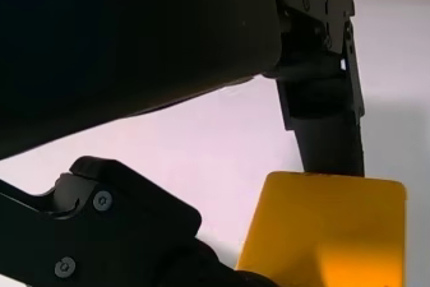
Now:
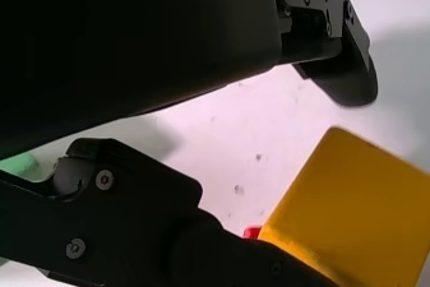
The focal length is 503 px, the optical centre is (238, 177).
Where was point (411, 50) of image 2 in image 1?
[395, 160]
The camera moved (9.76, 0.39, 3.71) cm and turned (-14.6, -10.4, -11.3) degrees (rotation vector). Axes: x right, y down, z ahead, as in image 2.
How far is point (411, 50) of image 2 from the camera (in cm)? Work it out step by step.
In image 1: (395, 160)
Lens distortion: small
With the camera's turn undone = (395, 160) rotated by (14.6, 10.4, 11.3) degrees = (524, 67)
Shift in x = 524 - 411 = 113 px
Pixels from centre = 524 - 238 = 286 px
Depth = (focal length · move right - pixels from centre · move ahead) / shift = (503 · 9.76 - 286 · 3.71) / 113 = (4909.28 - 1061.06) / 113 = 3848.22 / 113 = 34.1 cm
